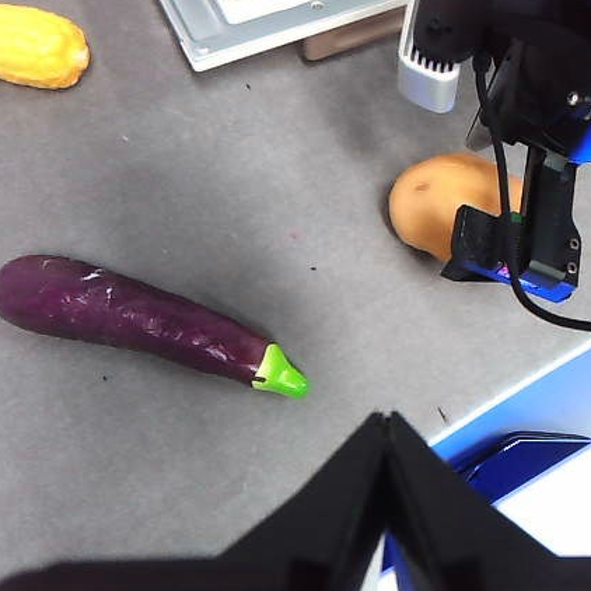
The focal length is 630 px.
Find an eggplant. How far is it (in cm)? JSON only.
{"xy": [143, 317], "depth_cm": 31.9}
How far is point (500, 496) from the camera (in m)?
0.37
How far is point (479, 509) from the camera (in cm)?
8.9
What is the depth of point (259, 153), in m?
0.41
